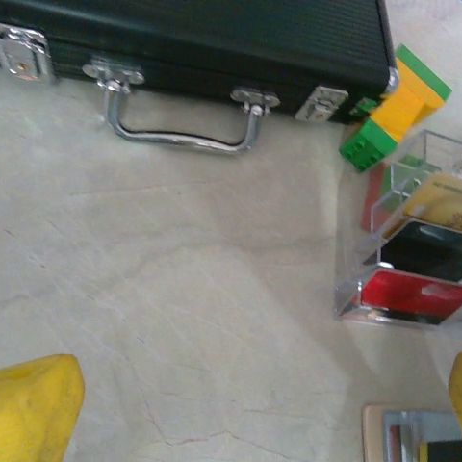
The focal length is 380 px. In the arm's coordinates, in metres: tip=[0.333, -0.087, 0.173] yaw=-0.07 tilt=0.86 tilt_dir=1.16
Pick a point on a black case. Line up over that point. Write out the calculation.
Black case: pixel (182, 39)
Spot straight below the gripper: (171, 371)
Offset right in the picture: about -0.018 m (measured parallel to the ground, though from here the point appears right of the landing spot)
Offset up in the picture: about 0.183 m
Picture right, in the arm's axes = (cos(yaw), sin(yaw)) = (cos(-0.07), sin(-0.07)) = (0.998, -0.070)
Picture up, in the arm's axes = (-sin(yaw), cos(yaw)) = (0.070, 0.998)
Move = offset right * picture right + offset up * picture up = -0.018 * (0.998, -0.070) + 0.183 * (0.070, 0.998) = (-0.005, 0.184) m
Goal = tip + move = (0.333, -0.087) + (-0.005, 0.184) = (0.328, 0.097) m
Length of the move = sqrt((-0.005)^2 + 0.184^2) = 0.184 m
Already lined up (within 0.02 m)? 0.184 >= 0.02, so no
